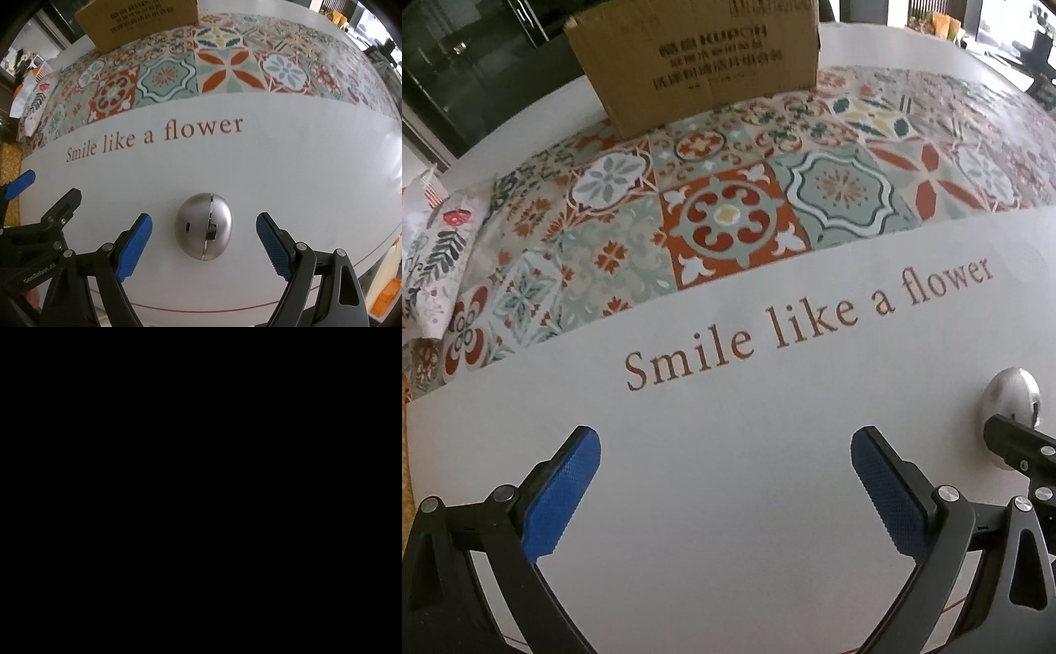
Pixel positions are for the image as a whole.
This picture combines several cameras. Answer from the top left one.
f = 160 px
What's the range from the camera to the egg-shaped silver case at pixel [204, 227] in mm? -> Approximately 116 mm
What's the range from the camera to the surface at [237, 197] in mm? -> Approximately 153 mm
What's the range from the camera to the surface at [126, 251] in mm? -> Approximately 69 mm
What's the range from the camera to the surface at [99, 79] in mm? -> Approximately 207 mm
